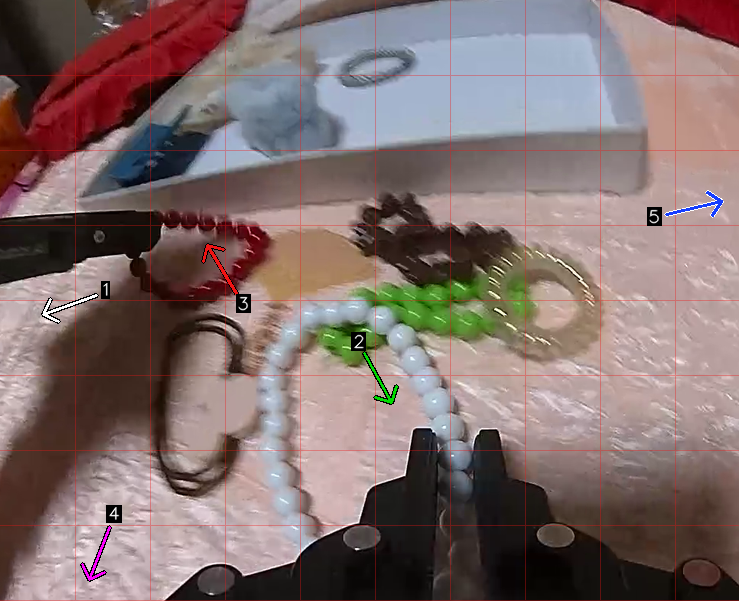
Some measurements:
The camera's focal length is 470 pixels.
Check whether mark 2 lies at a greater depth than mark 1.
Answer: No
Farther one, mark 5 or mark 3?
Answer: mark 3
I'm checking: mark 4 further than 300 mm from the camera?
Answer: No
